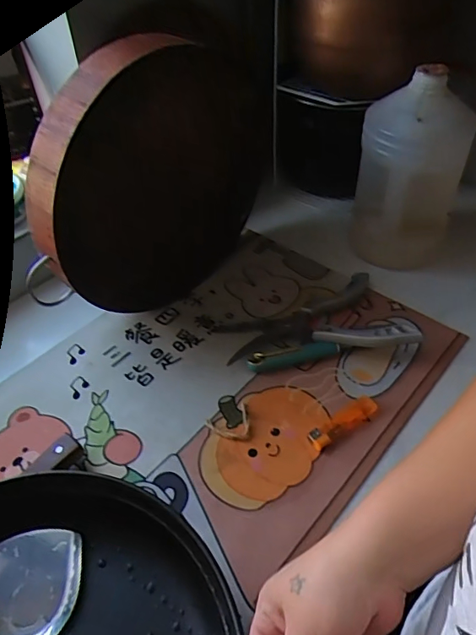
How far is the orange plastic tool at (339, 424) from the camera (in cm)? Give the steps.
Edge pixels: (311, 444), (375, 401)
True span across the view ≈ 8.2 cm
Span in pixels = √((375 - 311)² + (444 - 401)²) = 77 px
Focal length ≈ 490 px
Distance from the camera = focal length · true span / span in pixels = 490 · 8.2 / 77 = 52.2 cm
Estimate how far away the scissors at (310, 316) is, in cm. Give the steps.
Edge pixels: (227, 362), (421, 338)
True span across the view ≈ 24.3 cm
Span in pixels = √((421 - 227)² + (362 - 338)²) = 195 px
Distance from the camera = focal length · true span / span in pixels = 490 · 24.3 / 195 = 61.1 cm
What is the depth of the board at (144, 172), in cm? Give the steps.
Edge pixels: (142, 33), (142, 312)
True span across the view ≈ 33.2 cm
Span in pixels = 312 - 33 = 279 px
Distance from the camera = focal length · true span / span in pixels = 490 · 33.2 / 279 = 58.3 cm
